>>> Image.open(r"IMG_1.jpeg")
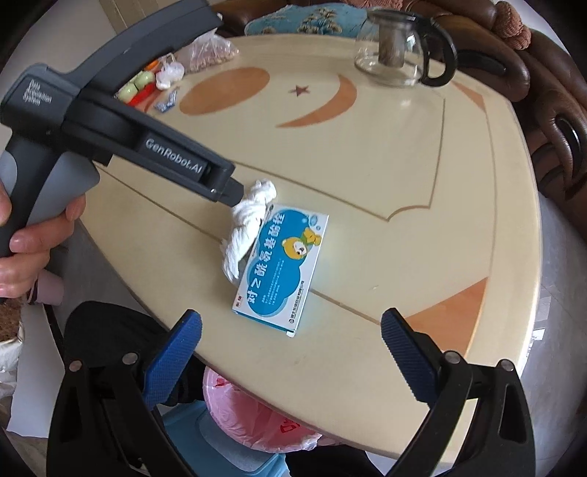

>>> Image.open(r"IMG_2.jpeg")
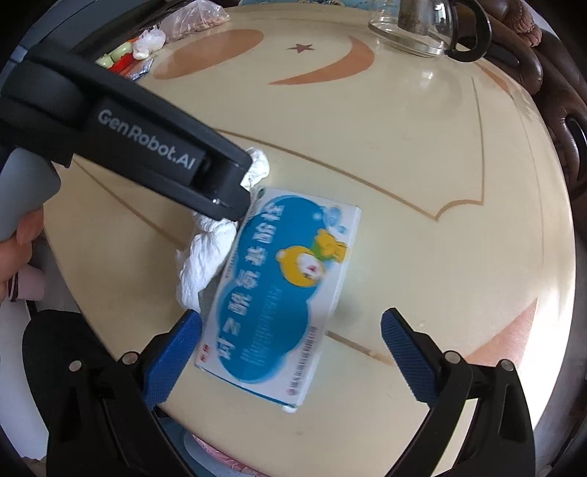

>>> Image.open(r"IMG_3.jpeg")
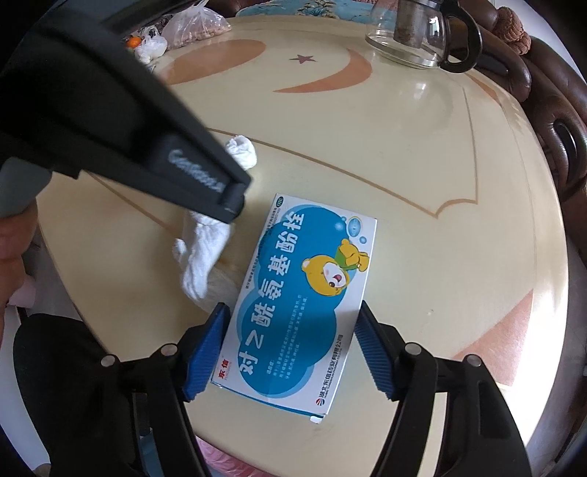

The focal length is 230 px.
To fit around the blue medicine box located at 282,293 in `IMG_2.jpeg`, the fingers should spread 6.1 cm.
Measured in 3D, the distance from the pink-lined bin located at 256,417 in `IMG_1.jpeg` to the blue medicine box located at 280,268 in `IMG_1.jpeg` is 43.8 cm.
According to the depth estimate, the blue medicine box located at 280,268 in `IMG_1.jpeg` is 19.1 cm from the camera.
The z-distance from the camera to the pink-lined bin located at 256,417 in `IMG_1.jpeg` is 40.8 cm.
